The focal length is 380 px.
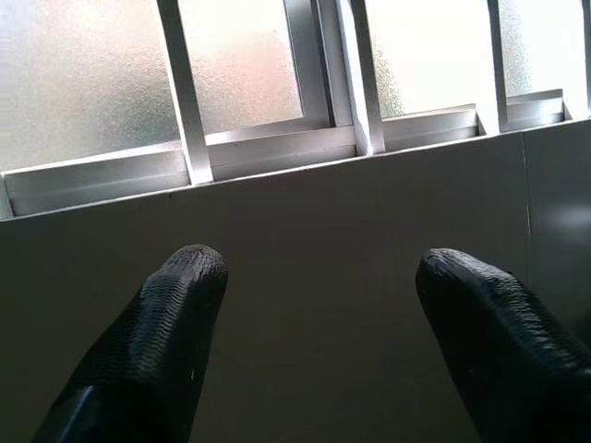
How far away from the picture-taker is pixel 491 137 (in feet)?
1.369

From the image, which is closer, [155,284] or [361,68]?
[155,284]

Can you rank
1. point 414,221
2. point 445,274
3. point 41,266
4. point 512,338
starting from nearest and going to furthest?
point 512,338 < point 445,274 < point 41,266 < point 414,221

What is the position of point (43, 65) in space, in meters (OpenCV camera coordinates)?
(-0.269, -0.165, 0.396)

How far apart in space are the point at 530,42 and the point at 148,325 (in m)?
0.720

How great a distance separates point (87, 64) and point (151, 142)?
0.106 metres

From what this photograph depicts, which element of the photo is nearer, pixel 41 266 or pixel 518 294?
pixel 518 294

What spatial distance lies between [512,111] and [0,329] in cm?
64.1

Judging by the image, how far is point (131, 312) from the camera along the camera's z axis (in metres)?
0.067

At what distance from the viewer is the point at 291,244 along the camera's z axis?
1.115 ft

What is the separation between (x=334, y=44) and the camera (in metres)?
0.436

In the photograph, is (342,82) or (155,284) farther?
(342,82)

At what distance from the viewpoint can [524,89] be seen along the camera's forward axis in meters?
0.587

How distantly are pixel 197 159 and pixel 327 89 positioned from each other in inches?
7.25

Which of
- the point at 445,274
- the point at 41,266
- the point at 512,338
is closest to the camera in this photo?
the point at 512,338

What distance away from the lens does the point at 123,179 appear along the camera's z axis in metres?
0.365

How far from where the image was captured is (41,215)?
27.0cm

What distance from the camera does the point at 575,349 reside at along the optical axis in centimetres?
5.9

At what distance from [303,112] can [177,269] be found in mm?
402

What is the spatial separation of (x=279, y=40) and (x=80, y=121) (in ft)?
0.808

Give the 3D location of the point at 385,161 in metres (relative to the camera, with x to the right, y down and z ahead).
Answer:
(0.086, -0.059, 0.369)

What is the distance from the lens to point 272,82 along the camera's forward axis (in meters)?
0.457

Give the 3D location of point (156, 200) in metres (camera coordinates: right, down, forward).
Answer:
(-0.112, -0.016, 0.297)
